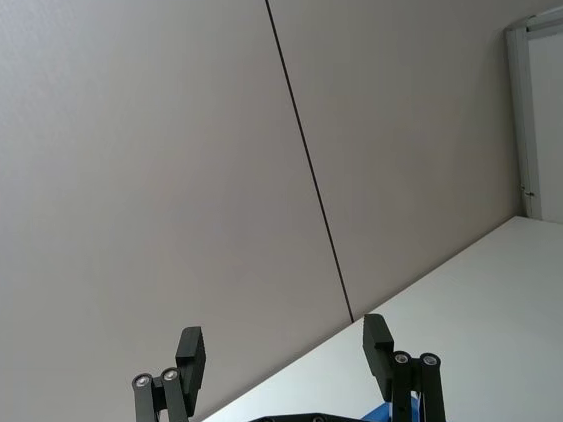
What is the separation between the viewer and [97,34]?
0.39 metres

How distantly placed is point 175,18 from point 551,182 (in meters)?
0.67

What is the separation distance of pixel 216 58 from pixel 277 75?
8.2 cm

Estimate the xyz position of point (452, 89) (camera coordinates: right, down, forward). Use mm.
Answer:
(282, -201, 650)

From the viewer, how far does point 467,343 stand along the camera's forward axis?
52.1 centimetres

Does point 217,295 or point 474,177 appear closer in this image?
point 217,295

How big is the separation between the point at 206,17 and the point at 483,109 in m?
0.51

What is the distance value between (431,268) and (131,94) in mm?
556

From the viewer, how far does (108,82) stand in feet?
1.31

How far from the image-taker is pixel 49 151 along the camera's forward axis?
15.04 inches

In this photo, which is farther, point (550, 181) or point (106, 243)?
point (550, 181)

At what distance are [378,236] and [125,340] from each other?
1.274ft

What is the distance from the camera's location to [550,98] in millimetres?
647

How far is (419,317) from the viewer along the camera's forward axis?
23.30 inches

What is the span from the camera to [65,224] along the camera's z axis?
399 mm

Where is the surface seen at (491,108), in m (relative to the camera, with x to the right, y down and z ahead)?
(0.376, -0.184, 0.706)

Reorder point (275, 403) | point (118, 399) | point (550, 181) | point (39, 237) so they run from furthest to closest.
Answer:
1. point (550, 181)
2. point (275, 403)
3. point (118, 399)
4. point (39, 237)

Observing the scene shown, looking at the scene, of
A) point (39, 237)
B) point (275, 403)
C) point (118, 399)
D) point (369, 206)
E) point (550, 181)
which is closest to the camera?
point (39, 237)

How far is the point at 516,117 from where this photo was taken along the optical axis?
0.71 metres

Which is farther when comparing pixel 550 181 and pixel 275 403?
pixel 550 181

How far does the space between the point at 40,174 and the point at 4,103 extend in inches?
2.85

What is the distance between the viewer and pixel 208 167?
468 mm

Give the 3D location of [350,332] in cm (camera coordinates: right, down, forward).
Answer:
(10.3, 18.2, 59.9)
